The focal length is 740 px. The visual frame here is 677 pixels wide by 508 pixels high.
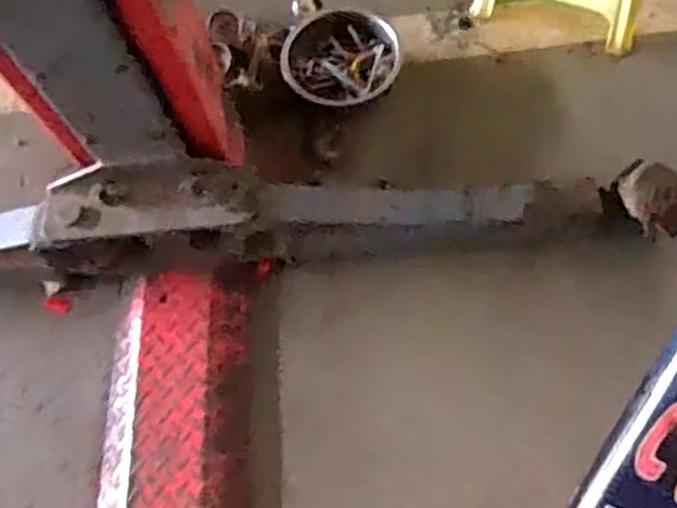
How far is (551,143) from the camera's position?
1.50 meters

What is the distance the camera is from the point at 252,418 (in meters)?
1.43

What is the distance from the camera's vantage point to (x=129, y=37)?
106.1cm

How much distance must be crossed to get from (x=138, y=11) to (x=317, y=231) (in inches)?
23.59

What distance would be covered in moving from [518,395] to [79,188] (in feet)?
2.89

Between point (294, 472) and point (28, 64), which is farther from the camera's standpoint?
point (294, 472)

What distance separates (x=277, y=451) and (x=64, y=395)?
1.457ft

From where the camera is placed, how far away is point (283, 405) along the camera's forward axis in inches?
57.20

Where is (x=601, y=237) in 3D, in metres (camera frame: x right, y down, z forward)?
(0.514, -0.036, 1.413)

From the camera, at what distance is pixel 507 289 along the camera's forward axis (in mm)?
1413

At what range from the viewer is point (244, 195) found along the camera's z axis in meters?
1.40

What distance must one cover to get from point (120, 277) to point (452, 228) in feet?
2.24

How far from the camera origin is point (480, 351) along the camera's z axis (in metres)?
1.41

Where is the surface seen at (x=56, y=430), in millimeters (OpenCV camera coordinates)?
(-536, 328, 1509)

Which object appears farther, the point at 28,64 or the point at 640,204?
the point at 640,204

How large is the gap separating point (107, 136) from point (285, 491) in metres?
0.71

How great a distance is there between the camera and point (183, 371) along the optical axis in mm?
1478

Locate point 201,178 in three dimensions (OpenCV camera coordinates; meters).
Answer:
(-0.245, -0.142, 1.343)

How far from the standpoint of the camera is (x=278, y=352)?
58.12 inches

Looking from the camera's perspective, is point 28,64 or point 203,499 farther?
point 203,499

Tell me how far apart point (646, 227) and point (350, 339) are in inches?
23.98
